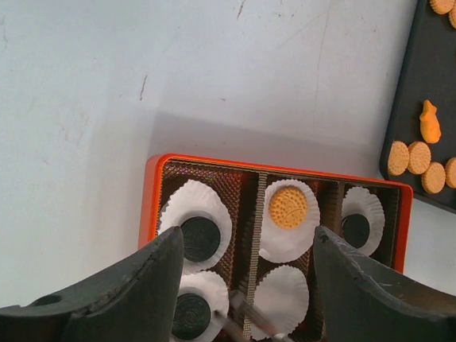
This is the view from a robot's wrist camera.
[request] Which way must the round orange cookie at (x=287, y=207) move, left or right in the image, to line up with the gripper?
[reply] Left.
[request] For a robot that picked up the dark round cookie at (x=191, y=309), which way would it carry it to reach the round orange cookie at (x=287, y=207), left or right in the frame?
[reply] Right.
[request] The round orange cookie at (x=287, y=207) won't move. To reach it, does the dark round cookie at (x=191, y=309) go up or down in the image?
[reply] Up.
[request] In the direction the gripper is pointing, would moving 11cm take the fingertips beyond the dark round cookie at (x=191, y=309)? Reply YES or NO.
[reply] YES.
